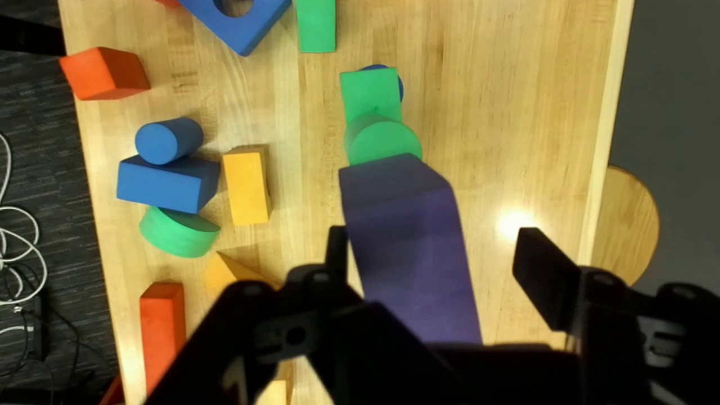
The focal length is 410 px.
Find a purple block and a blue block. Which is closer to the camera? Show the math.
Purple block: pixel (398, 197), depth: about 14.0 cm
Blue block: pixel (176, 186), depth: about 38.6 cm
Compare the depths: 14.0 < 38.6
Closer: purple block
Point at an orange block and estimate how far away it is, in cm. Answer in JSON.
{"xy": [103, 71], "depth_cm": 35.3}
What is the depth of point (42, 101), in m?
1.350
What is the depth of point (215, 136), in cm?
45.0
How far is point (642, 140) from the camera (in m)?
1.506
